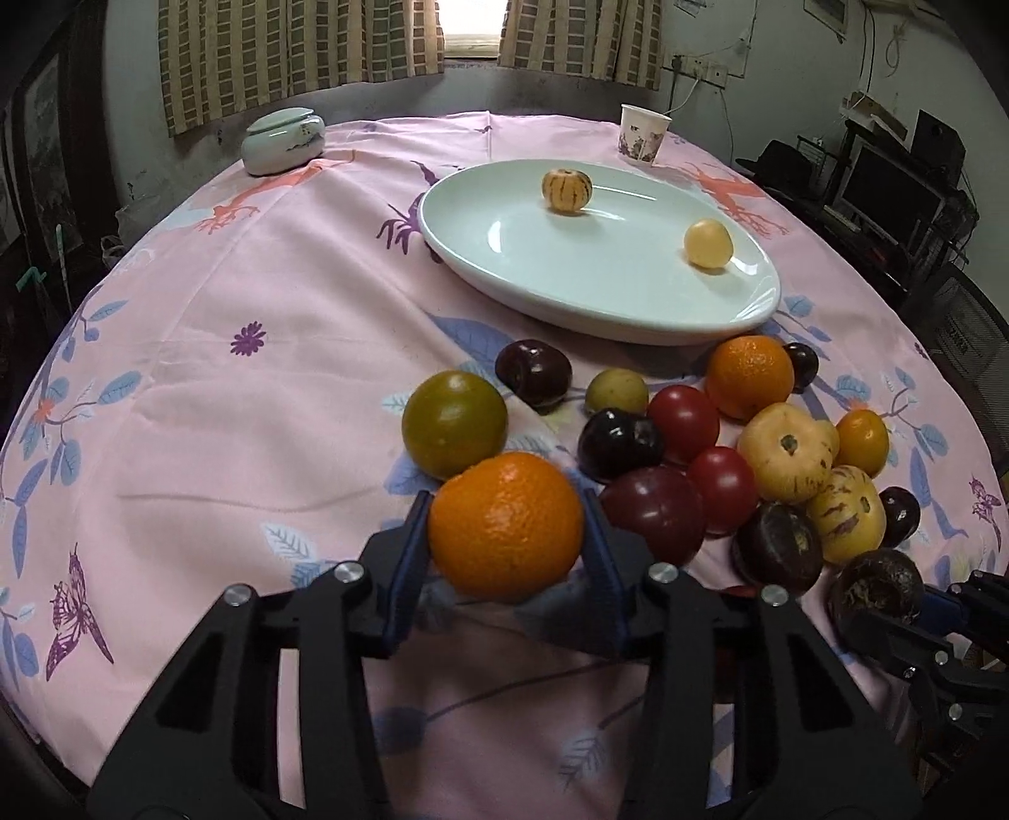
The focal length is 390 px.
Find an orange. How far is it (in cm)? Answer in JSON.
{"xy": [506, 522], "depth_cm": 9.4}
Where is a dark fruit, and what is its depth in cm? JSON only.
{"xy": [618, 442], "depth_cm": 12.9}
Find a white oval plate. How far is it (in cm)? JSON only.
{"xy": [607, 272], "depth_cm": 23.7}
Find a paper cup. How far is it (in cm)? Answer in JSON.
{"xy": [642, 129], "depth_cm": 40.0}
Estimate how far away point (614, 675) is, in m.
0.09
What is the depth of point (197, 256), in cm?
25.9
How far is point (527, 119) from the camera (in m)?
0.57
